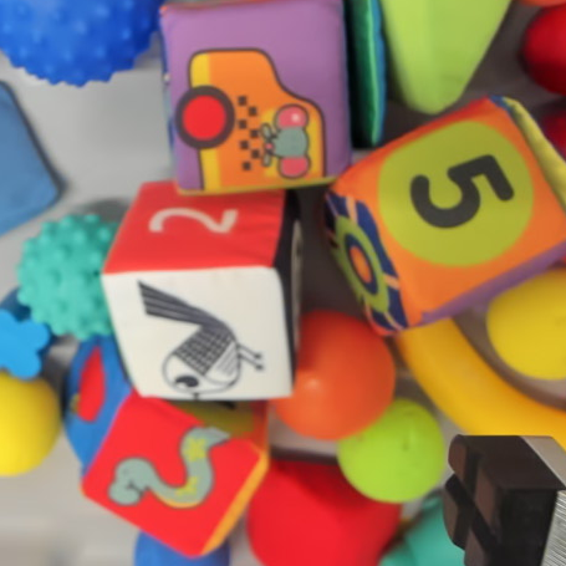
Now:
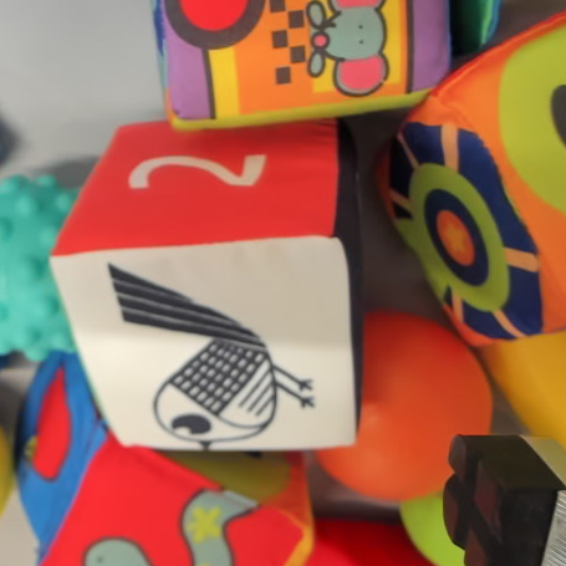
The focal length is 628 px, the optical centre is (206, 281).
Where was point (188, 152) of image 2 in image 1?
[188, 206]
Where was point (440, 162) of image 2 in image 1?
[348, 217]
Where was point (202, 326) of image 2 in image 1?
[194, 318]
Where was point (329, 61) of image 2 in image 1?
[274, 158]
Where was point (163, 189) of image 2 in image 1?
[171, 232]
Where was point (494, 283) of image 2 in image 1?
[381, 295]
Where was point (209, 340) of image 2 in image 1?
[198, 326]
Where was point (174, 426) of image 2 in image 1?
[176, 382]
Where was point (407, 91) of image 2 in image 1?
[323, 176]
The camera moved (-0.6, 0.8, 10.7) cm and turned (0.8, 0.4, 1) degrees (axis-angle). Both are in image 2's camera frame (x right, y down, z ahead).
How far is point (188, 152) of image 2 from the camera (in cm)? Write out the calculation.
Same point in image 1: (188, 206)
Lens distortion: small
Corrected for the turn = (188, 206) rotated by (-0.8, -0.4, -1) degrees = (182, 215)
Disparity in y = 215 − 152 = 63 px
Pixels from centre = 215 − 281 = -66 px
Depth = (focal length × move down − pixels from centre × move ahead) ÷ disparity = (628 × 0.8 − (-66) × 10.7) ÷ 63 = (502.4 − (-706.2)) ÷ 63 = 1208.6 ÷ 63 = 19.2 cm
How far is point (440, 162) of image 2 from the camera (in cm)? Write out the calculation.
Same point in image 1: (348, 217)
Lens distortion: small
Corrected for the turn = (348, 217) rotated by (-0.8, -0.4, -1) degrees = (342, 224)
Disparity in x = 342 − 440 = -98 px
Pixels from centre = 342 − 206 = 136 px
Depth = (focal length × move right − pixels from centre × move ahead) ÷ disparity = (628 × (-0.6) − 136 × 10.7) ÷ (-98) = (-376.8 − 1455.2) ÷ (-98) = -1832 ÷ (-98) = 18.7 cm
